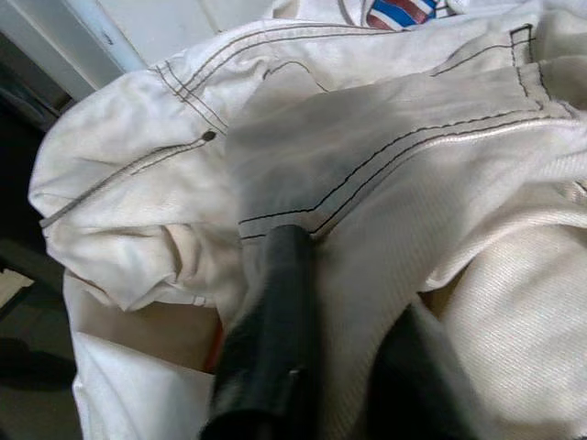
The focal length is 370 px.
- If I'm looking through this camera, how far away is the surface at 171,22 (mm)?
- Somewhere near 212 mm.
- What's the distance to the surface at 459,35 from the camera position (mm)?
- It's 177 mm away.
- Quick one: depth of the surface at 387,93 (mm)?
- Roughly 127 mm.
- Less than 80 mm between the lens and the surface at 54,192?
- No
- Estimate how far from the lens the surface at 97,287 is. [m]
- 0.184 m.
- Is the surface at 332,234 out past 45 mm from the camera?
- Yes
